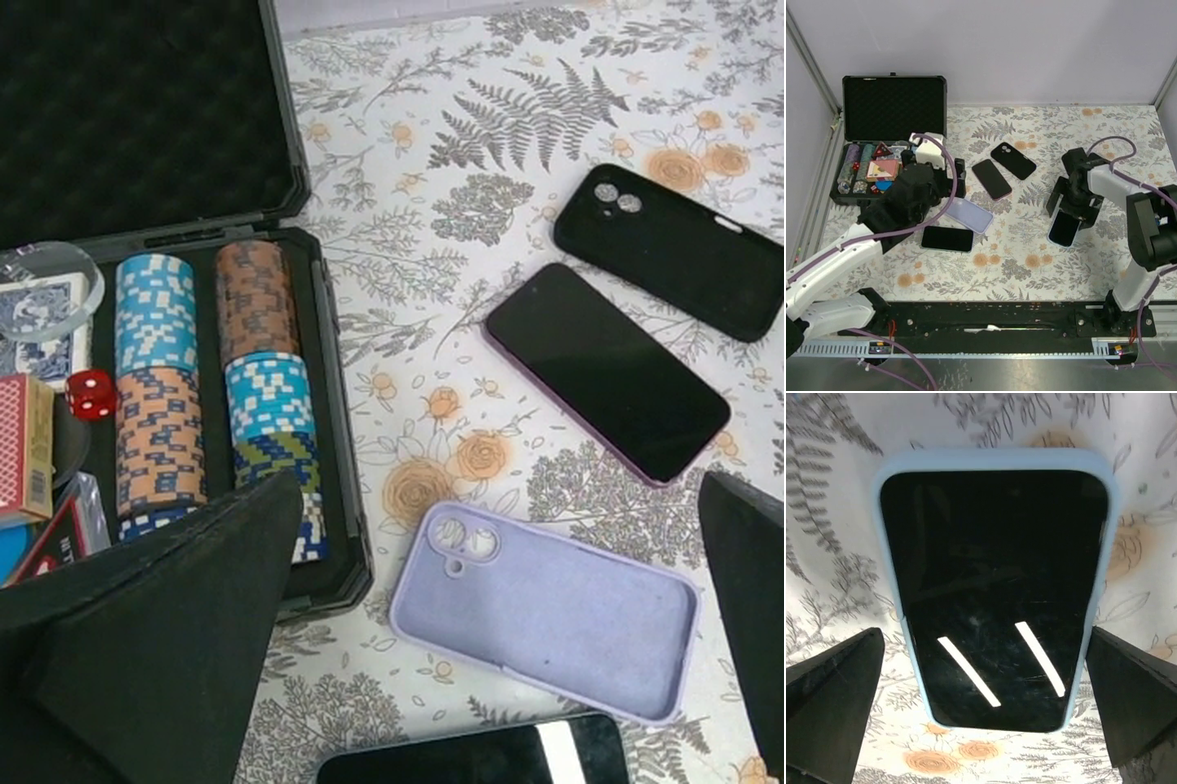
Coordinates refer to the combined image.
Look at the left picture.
**Tell me if the empty lilac case near (547, 608) is nearer to the camera than 17 centimeters. Reply YES or NO.**
NO

**Check: the spot at pixel (130, 236) nearer than 27 centimeters to camera? Reply YES or NO.**
NO

**Give me the direct distance from the empty lilac case near (547, 608) to the spot at pixel (177, 383). No need to be exact.**
Approx. 22 centimeters

**How far from the spot at pixel (480, 495) is the spot at pixel (83, 657)? No need to be exact.**
Approx. 32 centimeters

**The spot at pixel (83, 657) or the spot at pixel (775, 270), farther from camera?**
The spot at pixel (775, 270)

